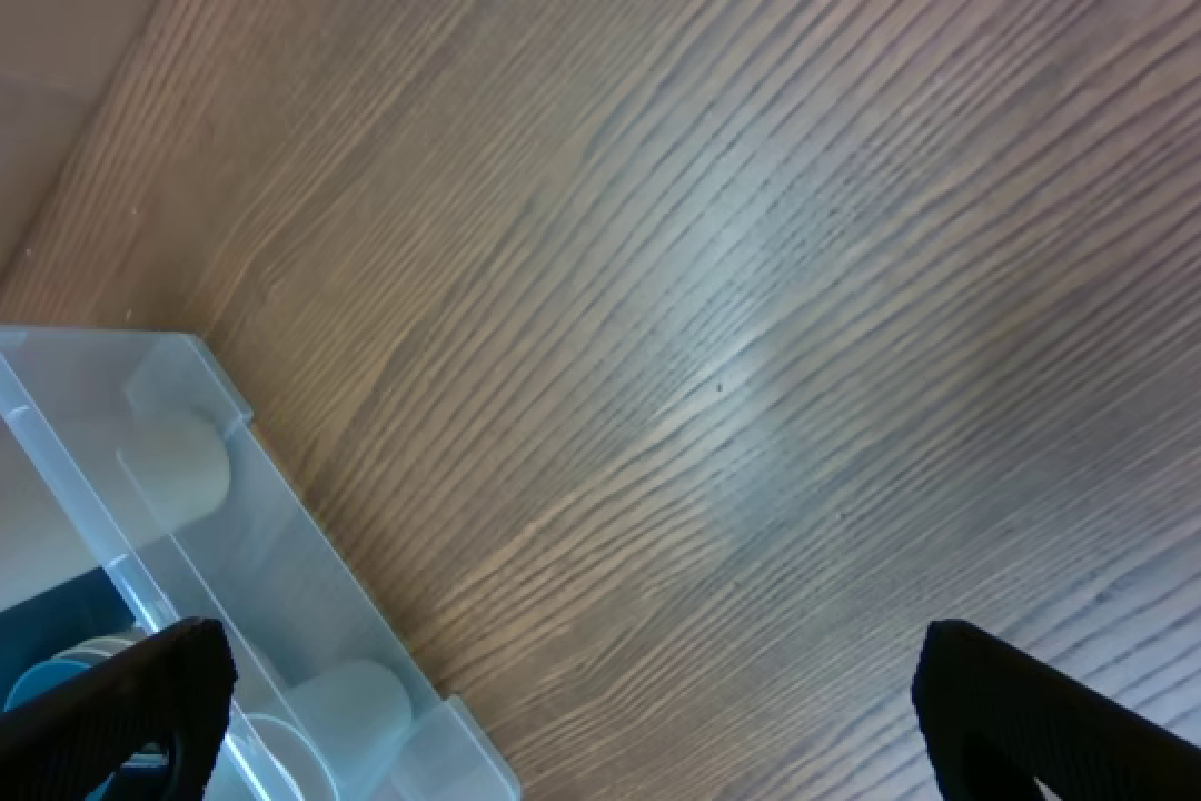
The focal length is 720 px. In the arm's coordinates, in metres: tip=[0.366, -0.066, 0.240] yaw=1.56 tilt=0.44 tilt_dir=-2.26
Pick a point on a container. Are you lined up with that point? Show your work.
Container: pixel (43, 403)
Spot straight below the gripper: (755, 394)
Error right in the picture ≈ -0.292 m
Error up in the picture ≈ -0.004 m
Picture right, in the arm's axes = (cos(yaw), sin(yaw)) = (cos(1.56), sin(1.56)) = (0.011, 1.000)
Picture up, in the arm's axes = (-sin(yaw), cos(yaw)) = (-1.000, 0.011)
Move = error right × picture right + error up × picture up = -0.292 × (0.011, 1.000) + (-0.004) × (-1.000, 0.011) = (0.001, -0.292) m
Goal = tip + move = (0.366, -0.066) + (0.001, -0.292) = (0.367, -0.358) m
Distance to move = √(0.001² + (-0.292)²) = 0.292 m
Lined up (within 0.02 m)? 0.292 ≥ 0.02, so no
